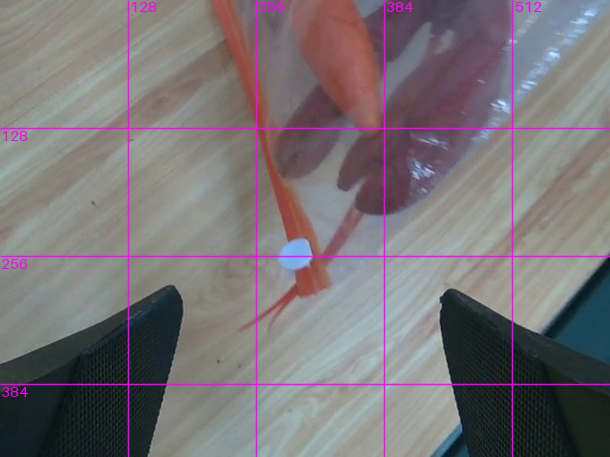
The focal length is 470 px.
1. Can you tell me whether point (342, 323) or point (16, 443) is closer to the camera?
Point (16, 443) is nearer the lens.
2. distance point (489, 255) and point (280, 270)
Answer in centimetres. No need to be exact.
I get 14 cm.
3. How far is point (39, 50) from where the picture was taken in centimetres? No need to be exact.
24 cm.
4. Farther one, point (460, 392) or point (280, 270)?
Point (280, 270), I'd say.
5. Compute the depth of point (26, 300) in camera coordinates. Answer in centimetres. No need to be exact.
The depth is 23 cm.
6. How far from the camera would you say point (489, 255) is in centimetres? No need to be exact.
Its depth is about 30 cm.
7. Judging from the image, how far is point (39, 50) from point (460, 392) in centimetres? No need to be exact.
Around 25 cm.
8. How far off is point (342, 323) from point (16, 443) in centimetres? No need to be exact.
Just about 22 cm.
